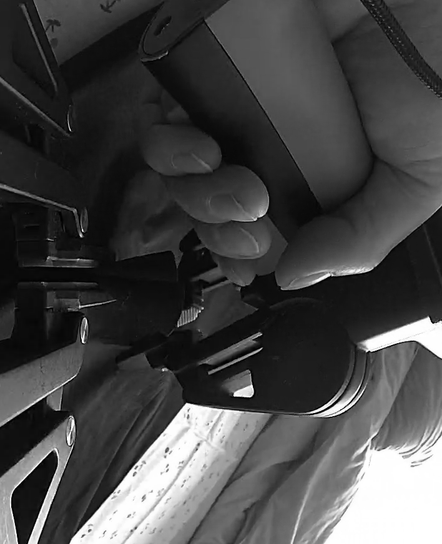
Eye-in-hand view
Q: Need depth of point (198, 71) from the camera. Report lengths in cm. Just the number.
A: 10.6
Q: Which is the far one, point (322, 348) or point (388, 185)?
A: point (322, 348)
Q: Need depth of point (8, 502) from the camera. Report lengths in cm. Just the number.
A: 6.1
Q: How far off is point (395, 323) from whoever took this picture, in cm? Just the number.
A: 13.8
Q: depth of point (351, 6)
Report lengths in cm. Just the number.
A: 10.6
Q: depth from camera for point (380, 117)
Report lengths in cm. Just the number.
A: 12.1
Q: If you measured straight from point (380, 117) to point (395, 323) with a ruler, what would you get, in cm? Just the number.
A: 6.2
